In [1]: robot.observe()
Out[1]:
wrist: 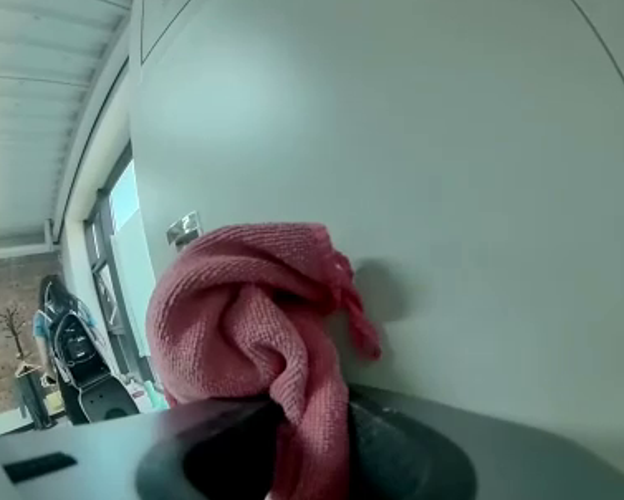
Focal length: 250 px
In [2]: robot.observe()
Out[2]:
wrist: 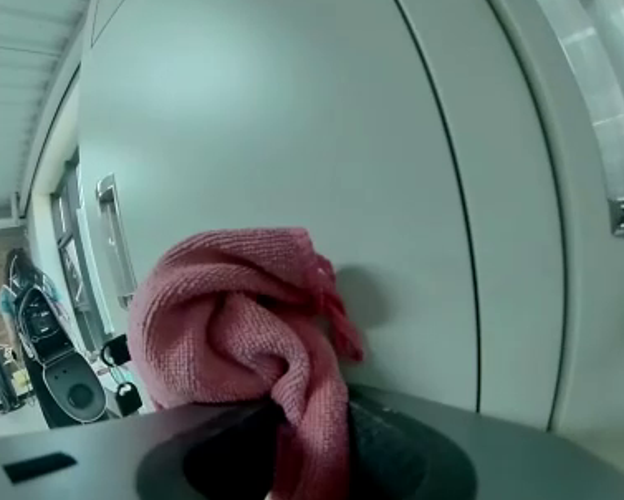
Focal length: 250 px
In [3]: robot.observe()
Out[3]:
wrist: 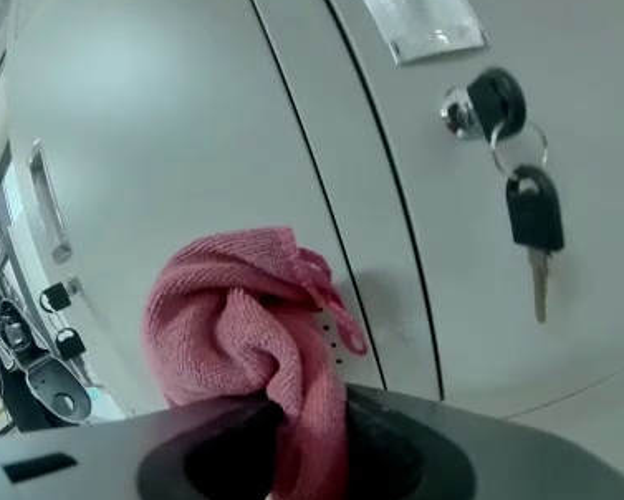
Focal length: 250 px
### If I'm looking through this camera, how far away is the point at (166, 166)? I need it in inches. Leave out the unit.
4.7

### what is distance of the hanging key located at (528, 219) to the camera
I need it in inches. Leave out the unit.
2.7

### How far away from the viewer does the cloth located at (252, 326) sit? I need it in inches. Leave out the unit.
3.0

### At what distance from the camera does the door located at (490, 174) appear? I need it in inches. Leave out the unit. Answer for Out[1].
2.6

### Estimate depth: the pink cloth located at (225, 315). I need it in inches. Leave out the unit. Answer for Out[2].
3.2

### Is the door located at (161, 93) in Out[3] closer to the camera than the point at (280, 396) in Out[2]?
Nope

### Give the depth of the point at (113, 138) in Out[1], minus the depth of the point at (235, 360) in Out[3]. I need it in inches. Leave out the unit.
61.6

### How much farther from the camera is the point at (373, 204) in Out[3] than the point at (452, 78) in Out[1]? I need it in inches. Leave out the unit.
1.4

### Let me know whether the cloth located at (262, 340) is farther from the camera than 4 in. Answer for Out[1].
Nope

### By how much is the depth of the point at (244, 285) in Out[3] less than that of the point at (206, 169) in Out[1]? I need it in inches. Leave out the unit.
2.1

